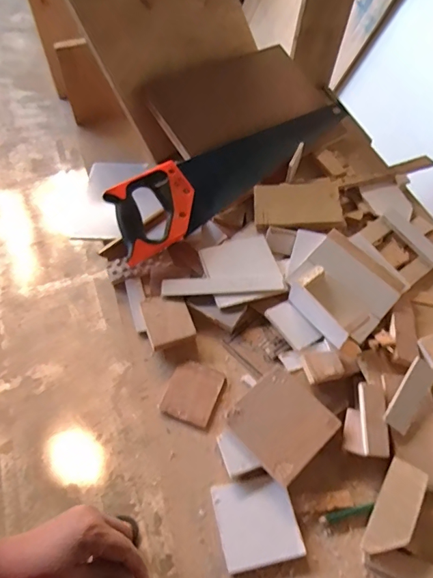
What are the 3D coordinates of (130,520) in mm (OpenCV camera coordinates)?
(-249, 666, 1222)

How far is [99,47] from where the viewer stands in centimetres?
72.5

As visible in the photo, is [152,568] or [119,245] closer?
[119,245]

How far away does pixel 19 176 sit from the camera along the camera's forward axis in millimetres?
2132

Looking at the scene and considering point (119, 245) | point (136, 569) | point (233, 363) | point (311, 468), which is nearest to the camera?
point (136, 569)

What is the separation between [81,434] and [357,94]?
1.363m

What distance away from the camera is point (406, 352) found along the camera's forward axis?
0.550 meters

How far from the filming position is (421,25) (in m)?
1.160

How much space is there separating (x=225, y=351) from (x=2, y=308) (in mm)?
1397

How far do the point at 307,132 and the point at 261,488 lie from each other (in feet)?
1.986

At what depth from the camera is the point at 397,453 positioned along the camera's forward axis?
494 millimetres

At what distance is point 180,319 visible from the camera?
0.581 meters

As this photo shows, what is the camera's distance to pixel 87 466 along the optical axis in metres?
1.306

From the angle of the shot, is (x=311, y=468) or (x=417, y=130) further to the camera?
(x=417, y=130)

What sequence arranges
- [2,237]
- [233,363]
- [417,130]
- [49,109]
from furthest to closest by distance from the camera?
[49,109] > [2,237] > [417,130] > [233,363]

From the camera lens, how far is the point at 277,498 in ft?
1.524

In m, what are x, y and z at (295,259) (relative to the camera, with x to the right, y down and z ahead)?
(0.114, -0.043, 0.614)

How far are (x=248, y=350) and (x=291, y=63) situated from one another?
2.035ft

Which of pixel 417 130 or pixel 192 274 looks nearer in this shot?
pixel 192 274

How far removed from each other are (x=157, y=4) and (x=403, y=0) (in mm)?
820

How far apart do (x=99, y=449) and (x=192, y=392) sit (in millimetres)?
942

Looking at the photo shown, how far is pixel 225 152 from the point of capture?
0.715 metres

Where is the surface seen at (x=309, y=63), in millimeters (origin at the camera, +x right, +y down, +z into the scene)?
(192, -465, 875)
